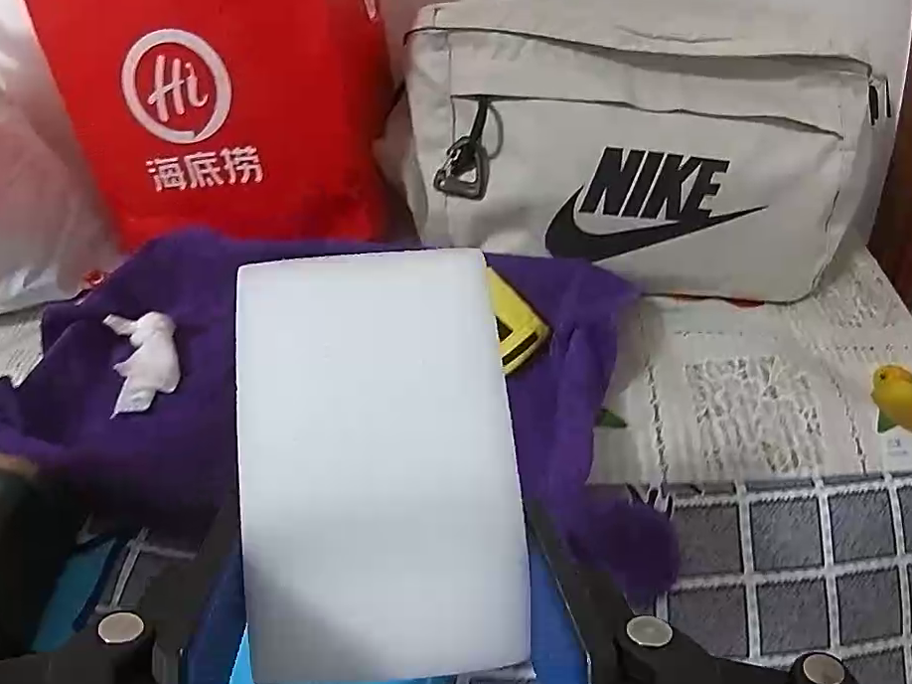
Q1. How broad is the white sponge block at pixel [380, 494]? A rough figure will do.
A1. 2 inches

